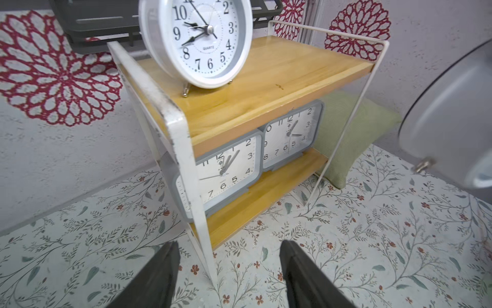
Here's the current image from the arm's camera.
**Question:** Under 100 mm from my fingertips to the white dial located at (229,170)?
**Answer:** No

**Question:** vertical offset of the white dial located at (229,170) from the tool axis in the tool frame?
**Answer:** 42 mm down

